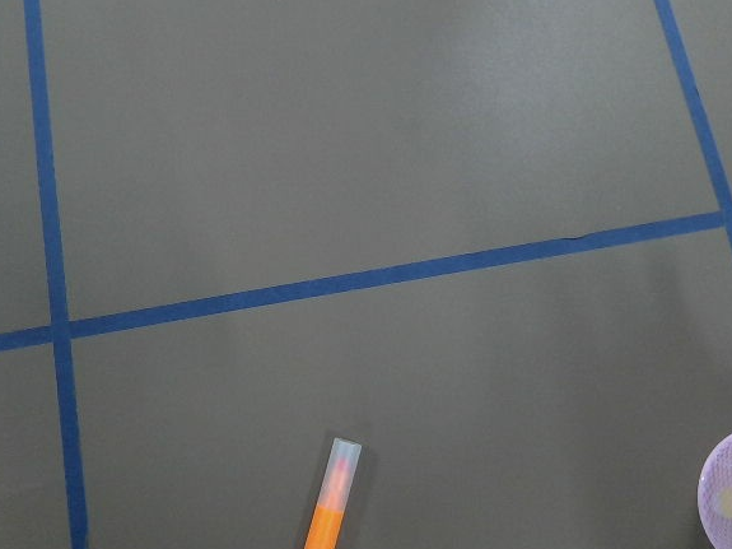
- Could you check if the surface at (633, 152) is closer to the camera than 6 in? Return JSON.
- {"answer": false}
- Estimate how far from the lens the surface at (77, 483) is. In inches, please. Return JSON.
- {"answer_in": 12.7}
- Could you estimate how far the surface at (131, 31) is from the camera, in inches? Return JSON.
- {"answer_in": 14.4}
